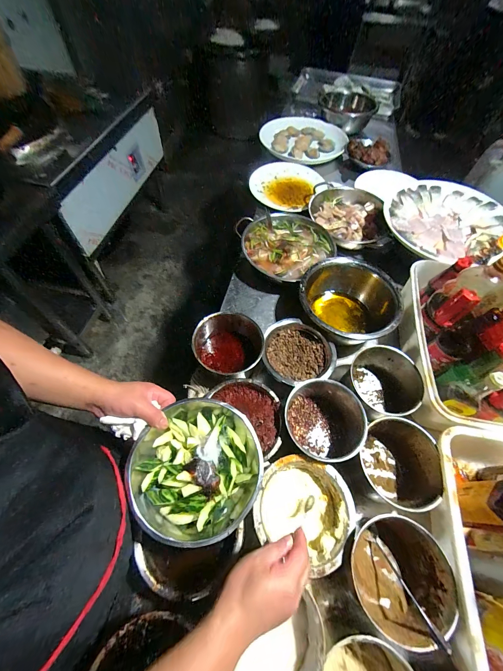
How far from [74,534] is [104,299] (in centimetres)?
157.3

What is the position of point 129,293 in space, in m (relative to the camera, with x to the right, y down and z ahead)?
(-0.744, -0.254, 1.654)

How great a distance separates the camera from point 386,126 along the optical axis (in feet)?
5.04

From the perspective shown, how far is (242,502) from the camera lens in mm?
450

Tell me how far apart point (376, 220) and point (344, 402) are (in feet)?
2.06

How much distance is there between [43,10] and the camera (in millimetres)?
1204

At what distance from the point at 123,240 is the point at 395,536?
2.18 m

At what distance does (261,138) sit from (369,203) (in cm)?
60.9

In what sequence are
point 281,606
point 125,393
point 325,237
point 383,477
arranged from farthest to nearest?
point 325,237 > point 383,477 > point 125,393 > point 281,606

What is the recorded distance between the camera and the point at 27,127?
127.2cm

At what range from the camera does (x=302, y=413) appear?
609 mm

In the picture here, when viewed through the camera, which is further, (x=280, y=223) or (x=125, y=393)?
(x=280, y=223)

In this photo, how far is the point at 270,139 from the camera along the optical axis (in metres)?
1.27

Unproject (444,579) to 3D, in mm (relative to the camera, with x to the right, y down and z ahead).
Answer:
(299, 377, 420)

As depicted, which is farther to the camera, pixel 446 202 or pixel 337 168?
pixel 337 168

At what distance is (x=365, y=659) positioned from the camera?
423mm

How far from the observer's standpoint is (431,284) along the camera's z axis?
680 millimetres

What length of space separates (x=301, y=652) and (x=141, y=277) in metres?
1.80

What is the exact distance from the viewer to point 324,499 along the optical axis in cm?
51.5

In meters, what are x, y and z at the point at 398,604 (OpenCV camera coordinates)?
(0.252, 0.460, 0.464)

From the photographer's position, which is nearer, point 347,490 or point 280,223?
point 347,490

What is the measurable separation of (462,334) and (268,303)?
44.7 cm

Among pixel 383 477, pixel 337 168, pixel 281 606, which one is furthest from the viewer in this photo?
pixel 337 168
